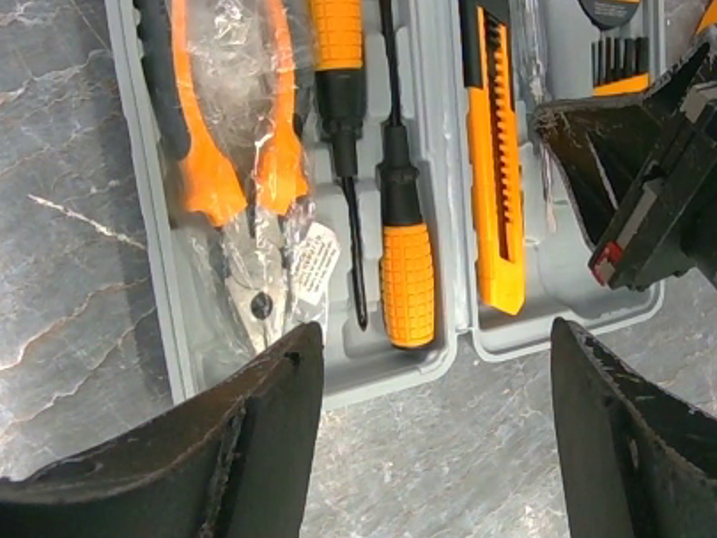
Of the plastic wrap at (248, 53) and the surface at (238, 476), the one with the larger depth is the plastic wrap at (248, 53).
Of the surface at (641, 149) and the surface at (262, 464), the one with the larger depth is the surface at (641, 149).
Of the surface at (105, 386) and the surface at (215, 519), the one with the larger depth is the surface at (105, 386).
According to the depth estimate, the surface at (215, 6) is 245 mm from the camera.
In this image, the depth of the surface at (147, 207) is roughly 249 mm.
